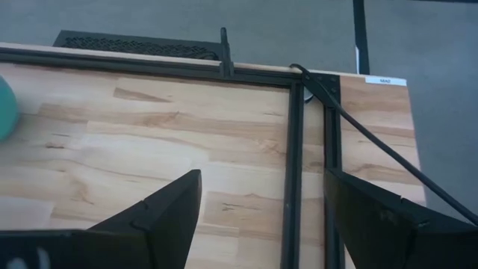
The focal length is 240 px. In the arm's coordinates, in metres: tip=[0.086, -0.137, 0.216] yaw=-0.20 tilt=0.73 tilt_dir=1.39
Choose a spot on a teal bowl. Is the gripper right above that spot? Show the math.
Teal bowl: pixel (9, 107)
Going straight down, the gripper lands at: (249, 213)
Offset right in the image ≈ -0.357 m
Offset up in the image ≈ 0.144 m
Image right, in the arm's axes = (cos(yaw), sin(yaw)) = (cos(-0.20), sin(-0.20)) = (0.980, -0.199)
Image up, in the arm's axes = (-sin(yaw), cos(yaw)) = (0.199, 0.980)
Move = offset right × image right + offset up × image up = -0.357 × (0.980, -0.199) + 0.144 × (0.199, 0.980) = (-0.321, 0.212) m
Goal = tip + move = (0.086, -0.137) + (-0.321, 0.212) = (-0.235, 0.075) m
Length of the move = √((-0.321)² + 0.212²) = 0.385 m
Lined up (within 0.02 m)? 0.385 ≥ 0.02, so no
